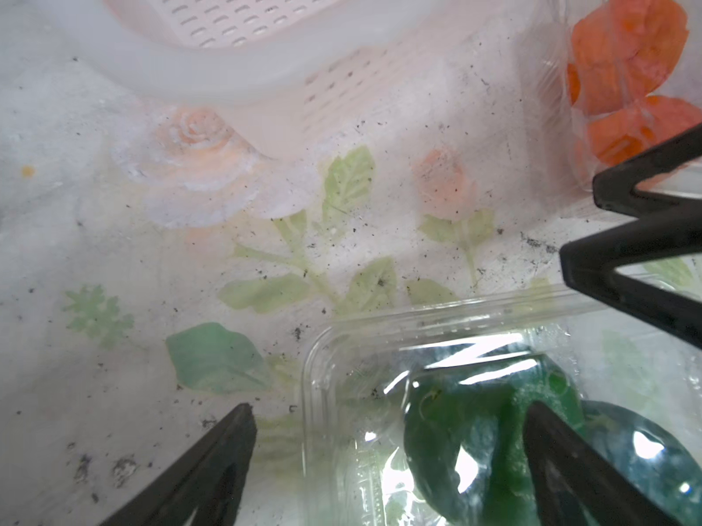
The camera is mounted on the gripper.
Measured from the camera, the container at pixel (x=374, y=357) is 6.2 inches away.
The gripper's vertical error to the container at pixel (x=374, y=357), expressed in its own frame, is 1.2 inches down.
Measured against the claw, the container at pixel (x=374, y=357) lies left.
